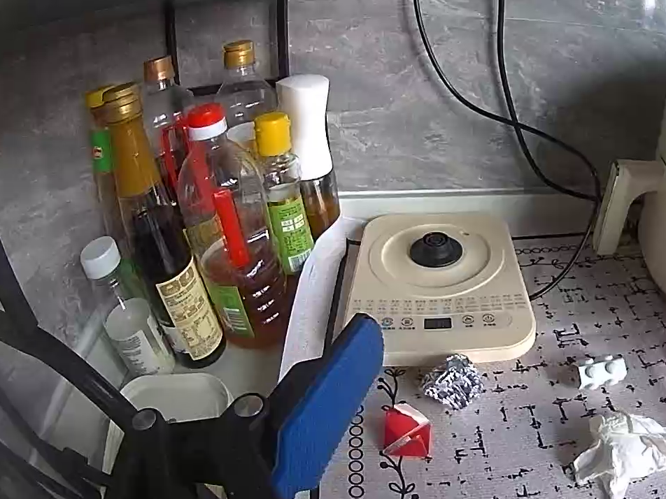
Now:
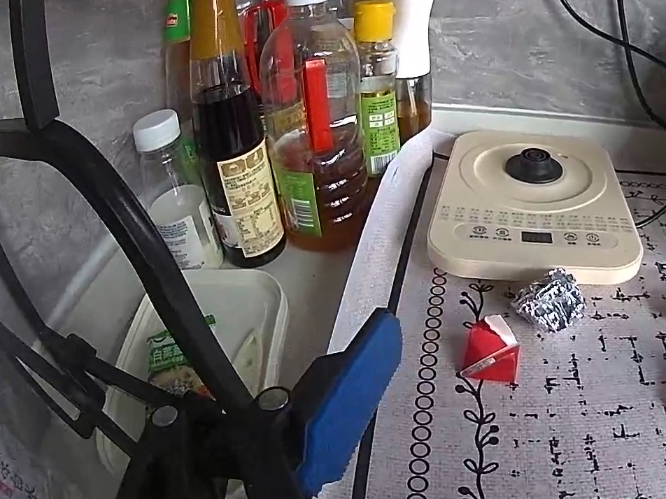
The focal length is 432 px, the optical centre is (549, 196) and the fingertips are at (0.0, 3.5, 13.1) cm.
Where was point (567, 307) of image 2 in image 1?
[465, 388]
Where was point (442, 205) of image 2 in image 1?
[354, 299]
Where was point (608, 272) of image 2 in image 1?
[504, 349]
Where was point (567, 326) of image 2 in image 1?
[468, 404]
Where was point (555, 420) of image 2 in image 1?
[465, 486]
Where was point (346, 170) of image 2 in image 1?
[267, 279]
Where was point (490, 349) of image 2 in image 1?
[404, 429]
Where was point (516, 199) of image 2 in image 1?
[419, 285]
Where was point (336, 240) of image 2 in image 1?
[268, 337]
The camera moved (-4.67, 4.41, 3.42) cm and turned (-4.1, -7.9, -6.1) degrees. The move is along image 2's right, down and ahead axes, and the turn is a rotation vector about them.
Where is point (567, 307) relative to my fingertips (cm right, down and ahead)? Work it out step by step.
Match in image 1: (465, 388)
Lens distortion: too large to triangulate
Depth ≈ 27.6 cm
Right of the camera = (x - centre x) · depth / focal length = (567 - 549) · 27.6 / 432 = 1.2 cm
Down from the camera = (y - centre y) · depth / focal length = (307 - 196) · 27.6 / 432 = 7.1 cm
Offset = (right, down, depth) - fingertips = (1.2, 7.1, 27.6) - (0.0, 3.5, 13.1) = (1.2, 3.6, 14.5) cm
Between the fingers? no
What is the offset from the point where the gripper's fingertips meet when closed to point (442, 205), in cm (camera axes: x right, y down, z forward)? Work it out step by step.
Match in image 1: (354, 299)
Lens distortion: too large to triangulate
Depth ≈ 35.5 cm
Right of the camera ≈ -9.0 cm
Down from the camera ≈ 0.8 cm
Offset = (right, down, depth) - fingertips = (-9.0, 0.8, 35.5) - (0.0, 3.5, 13.1) = (-9.0, -2.7, 22.4) cm
Between the fingers? no
